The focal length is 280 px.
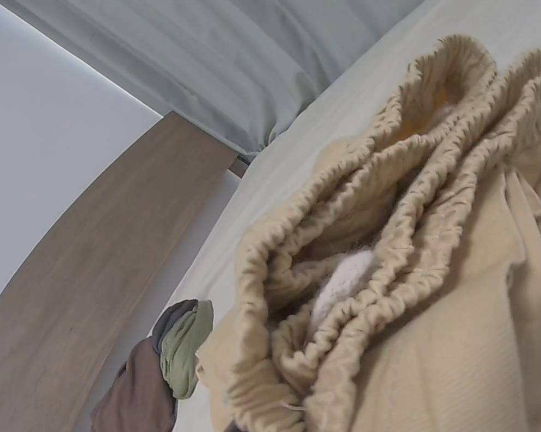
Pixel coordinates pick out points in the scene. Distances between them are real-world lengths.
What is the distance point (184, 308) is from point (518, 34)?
57.0 centimetres

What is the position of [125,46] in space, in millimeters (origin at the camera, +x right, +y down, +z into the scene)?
(-666, -760, 1103)

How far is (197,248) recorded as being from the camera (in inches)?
42.51

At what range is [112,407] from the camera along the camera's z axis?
366mm

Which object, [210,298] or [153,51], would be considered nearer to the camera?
[210,298]

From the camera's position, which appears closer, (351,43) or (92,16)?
(351,43)

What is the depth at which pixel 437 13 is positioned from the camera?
414 millimetres

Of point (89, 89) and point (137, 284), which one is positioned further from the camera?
point (89, 89)

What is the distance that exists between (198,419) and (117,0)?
1440 mm

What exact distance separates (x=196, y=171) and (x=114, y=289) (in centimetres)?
58.5

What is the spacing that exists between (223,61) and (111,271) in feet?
2.886

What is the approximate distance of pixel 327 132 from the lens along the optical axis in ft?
1.689

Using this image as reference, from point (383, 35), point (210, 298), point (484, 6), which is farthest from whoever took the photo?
point (383, 35)

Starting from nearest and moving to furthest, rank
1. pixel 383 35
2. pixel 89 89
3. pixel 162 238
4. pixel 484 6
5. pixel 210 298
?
pixel 484 6 < pixel 210 298 < pixel 383 35 < pixel 162 238 < pixel 89 89

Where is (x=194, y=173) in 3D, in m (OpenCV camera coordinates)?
(-0.329, -0.181, 1.194)

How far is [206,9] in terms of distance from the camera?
91.3cm

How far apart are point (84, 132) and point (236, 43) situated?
0.743m

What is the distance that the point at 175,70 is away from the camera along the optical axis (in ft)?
3.748

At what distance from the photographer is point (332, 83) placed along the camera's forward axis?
95.5 centimetres

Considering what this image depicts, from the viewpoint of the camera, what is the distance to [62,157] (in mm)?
1004

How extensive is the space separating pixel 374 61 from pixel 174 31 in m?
0.845

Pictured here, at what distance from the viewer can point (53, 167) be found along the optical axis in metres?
0.971

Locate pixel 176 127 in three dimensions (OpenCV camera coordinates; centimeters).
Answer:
(-43.7, -40.4, 125.6)
